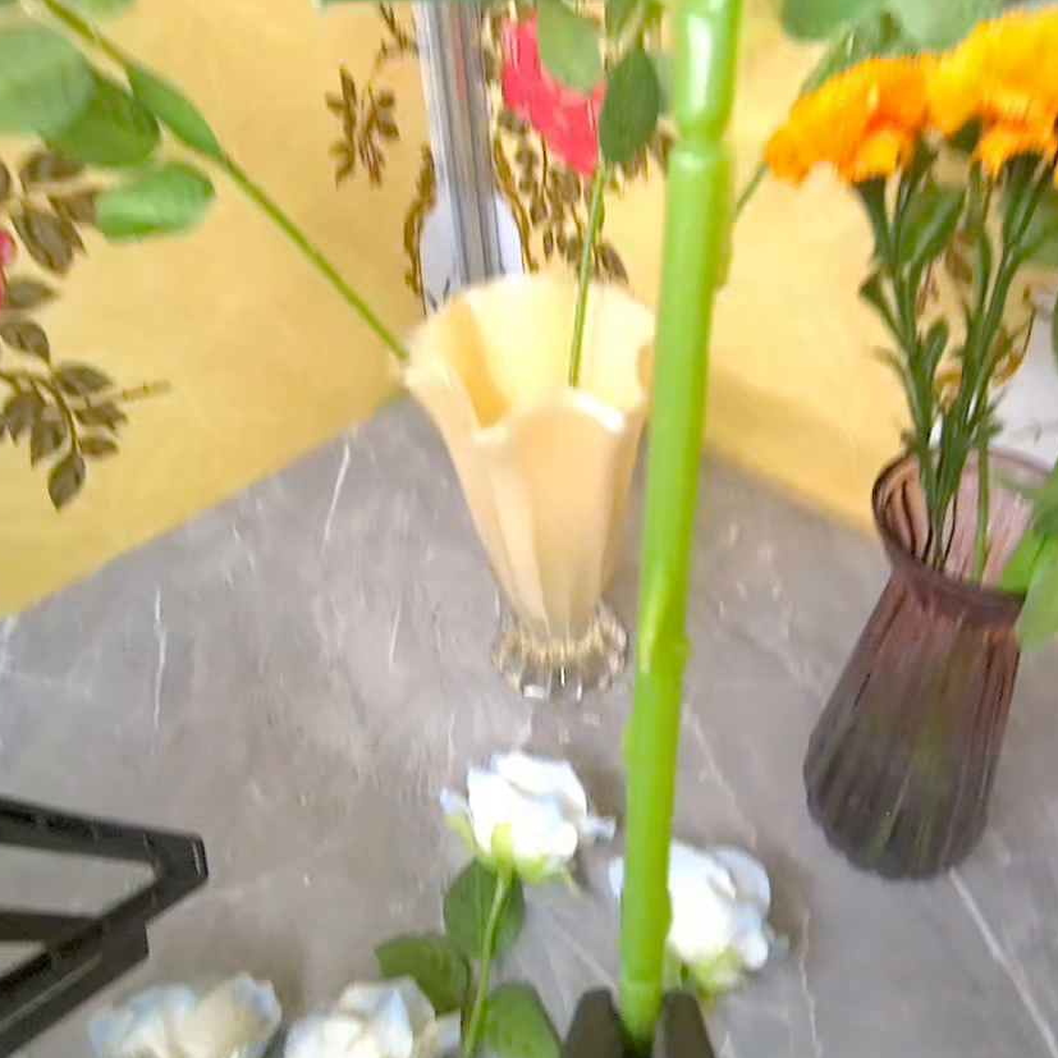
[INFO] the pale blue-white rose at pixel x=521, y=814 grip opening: 6.3 cm
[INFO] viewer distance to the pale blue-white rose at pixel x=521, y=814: 44.1 cm
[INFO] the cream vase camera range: 41.0 cm
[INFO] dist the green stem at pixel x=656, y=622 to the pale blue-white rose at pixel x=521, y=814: 37.7 cm
